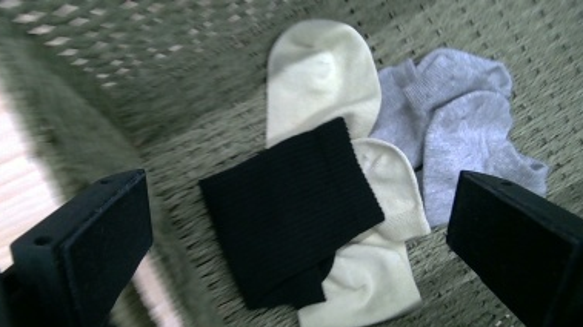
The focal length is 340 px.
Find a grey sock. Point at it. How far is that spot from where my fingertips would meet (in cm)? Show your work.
Where the fingertips would meet: at (308, 190), depth ≈ 11.2 cm
Grey sock: at (454, 72), depth ≈ 18.5 cm
Forward = object depth − fingertip depth = 18.5 − 11.2 = 7.3 cm
Right of the fingertips ≈ 8.8 cm
Down from the fingertips ≈ -6.4 cm
Straight-line distance = √(forward² + right² + down²) = √(7.3² + 8.8² + (-6.4)²) = 13.1 cm
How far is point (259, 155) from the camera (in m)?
0.203
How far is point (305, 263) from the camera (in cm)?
19.4
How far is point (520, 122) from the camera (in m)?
0.238
